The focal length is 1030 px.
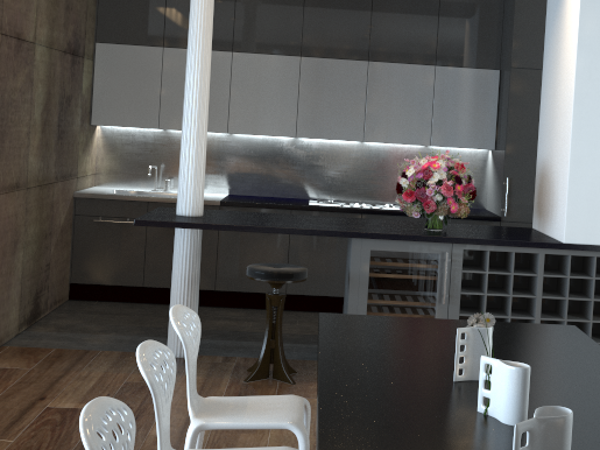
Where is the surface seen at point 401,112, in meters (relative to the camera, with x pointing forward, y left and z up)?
(9.10, -0.90, 1.00)

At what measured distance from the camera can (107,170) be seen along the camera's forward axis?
9573 millimetres

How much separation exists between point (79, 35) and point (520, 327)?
519 cm

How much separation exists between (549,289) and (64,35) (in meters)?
4.14

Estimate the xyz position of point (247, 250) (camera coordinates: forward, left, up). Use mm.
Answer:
(8823, 436, -206)

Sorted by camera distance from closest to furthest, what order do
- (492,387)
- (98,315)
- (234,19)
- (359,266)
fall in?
(492,387) < (359,266) < (98,315) < (234,19)

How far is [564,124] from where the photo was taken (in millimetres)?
6622

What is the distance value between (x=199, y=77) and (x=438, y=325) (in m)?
2.95

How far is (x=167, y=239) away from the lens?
8829mm

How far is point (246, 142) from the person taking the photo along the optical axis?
9520 mm

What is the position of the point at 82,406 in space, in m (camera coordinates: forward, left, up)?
(5.78, 1.16, -0.97)

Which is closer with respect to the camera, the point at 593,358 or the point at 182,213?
the point at 593,358

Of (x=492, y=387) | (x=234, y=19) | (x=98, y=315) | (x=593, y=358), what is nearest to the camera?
(x=492, y=387)

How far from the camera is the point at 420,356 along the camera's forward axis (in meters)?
3.98

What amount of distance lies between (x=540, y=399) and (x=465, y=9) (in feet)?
20.2

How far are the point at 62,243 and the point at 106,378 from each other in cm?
240

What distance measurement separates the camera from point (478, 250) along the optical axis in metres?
6.56

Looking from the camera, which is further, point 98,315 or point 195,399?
point 98,315

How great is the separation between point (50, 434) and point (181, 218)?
1869 millimetres

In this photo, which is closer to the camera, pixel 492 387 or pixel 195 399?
pixel 492 387

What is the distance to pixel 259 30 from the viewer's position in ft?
29.7

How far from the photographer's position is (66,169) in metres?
8.50

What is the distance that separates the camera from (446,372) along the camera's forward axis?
147 inches
